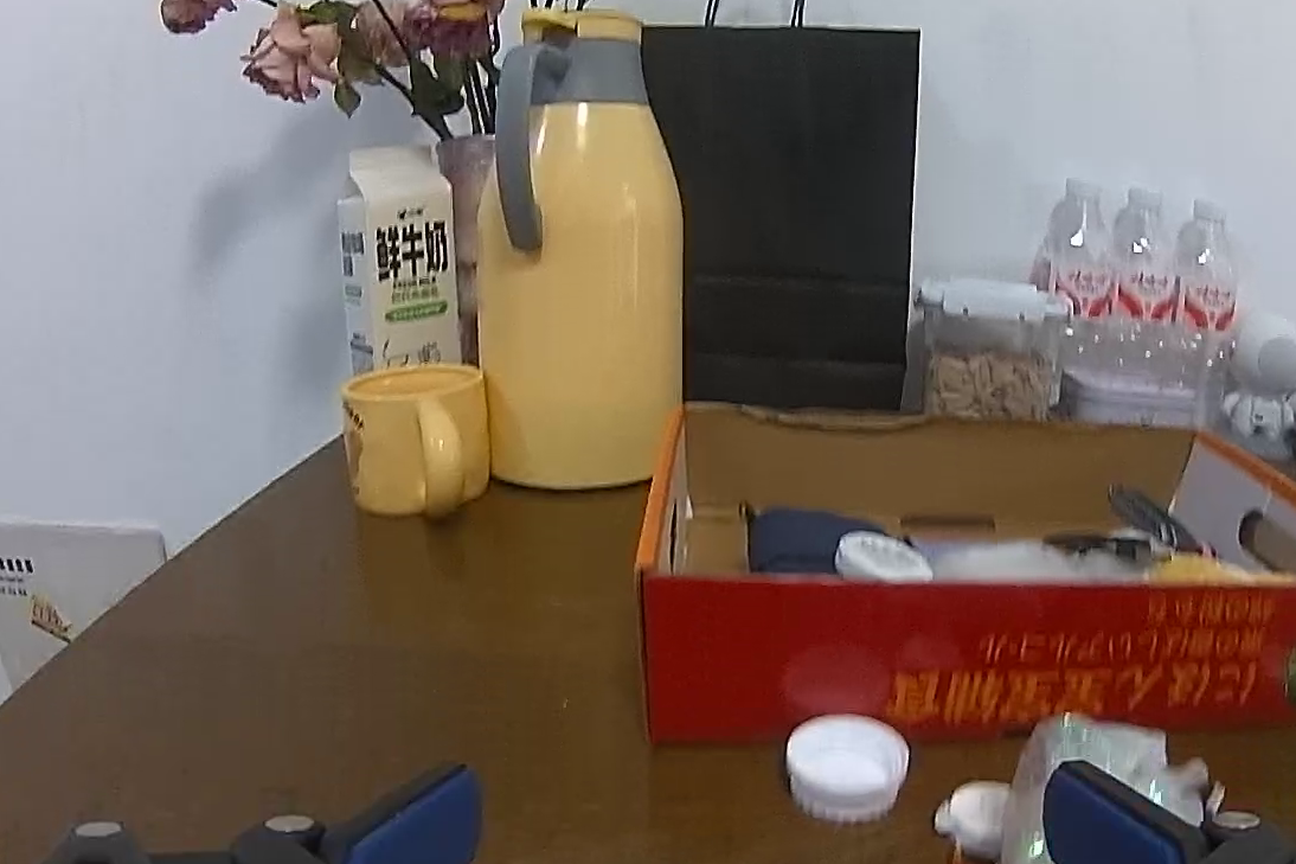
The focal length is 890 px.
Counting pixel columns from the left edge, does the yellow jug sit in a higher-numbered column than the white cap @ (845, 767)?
no

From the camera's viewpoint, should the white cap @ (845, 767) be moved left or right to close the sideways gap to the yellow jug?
left

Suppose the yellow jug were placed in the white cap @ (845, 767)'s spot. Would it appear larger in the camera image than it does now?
yes

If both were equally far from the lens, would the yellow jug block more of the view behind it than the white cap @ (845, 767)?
yes

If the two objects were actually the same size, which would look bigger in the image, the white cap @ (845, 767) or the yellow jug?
the white cap

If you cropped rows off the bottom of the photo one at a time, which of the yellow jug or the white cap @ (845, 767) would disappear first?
the white cap

